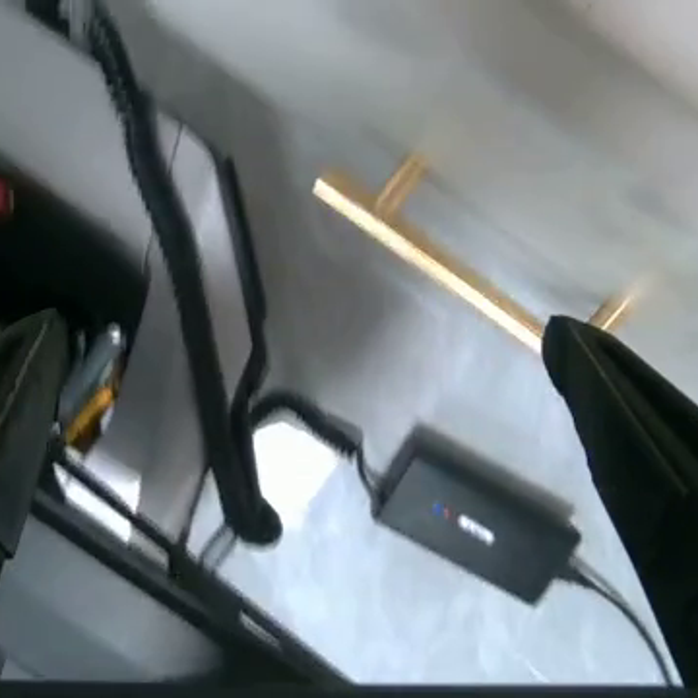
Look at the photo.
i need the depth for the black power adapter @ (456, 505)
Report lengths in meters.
0.731
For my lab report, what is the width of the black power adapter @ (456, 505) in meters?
0.127
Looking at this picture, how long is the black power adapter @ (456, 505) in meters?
0.228
